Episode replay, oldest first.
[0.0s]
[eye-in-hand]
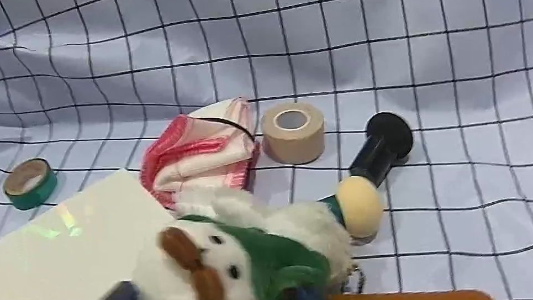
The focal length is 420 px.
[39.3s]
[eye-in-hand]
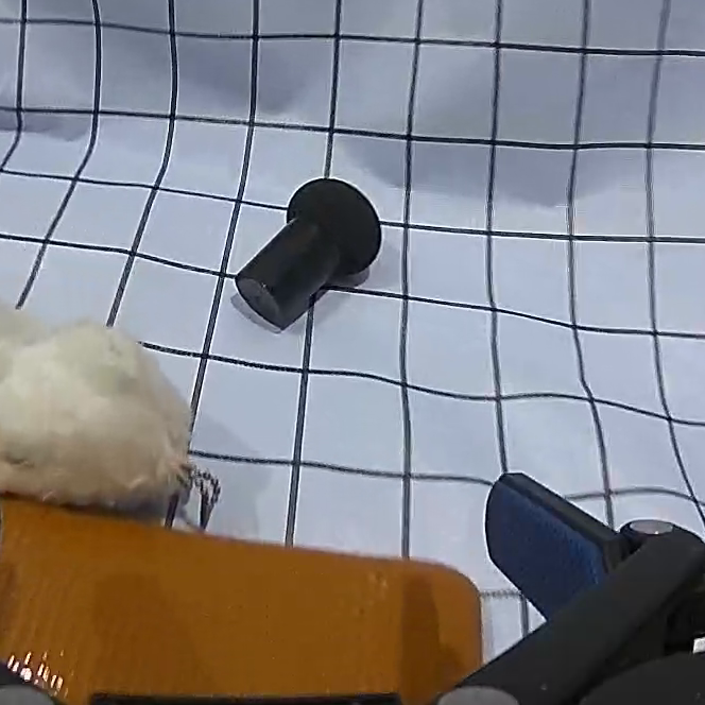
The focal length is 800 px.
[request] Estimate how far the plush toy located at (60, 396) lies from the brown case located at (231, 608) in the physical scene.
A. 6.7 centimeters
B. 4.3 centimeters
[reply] A. 6.7 centimeters
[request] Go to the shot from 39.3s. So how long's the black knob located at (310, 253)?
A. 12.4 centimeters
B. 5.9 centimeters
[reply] B. 5.9 centimeters
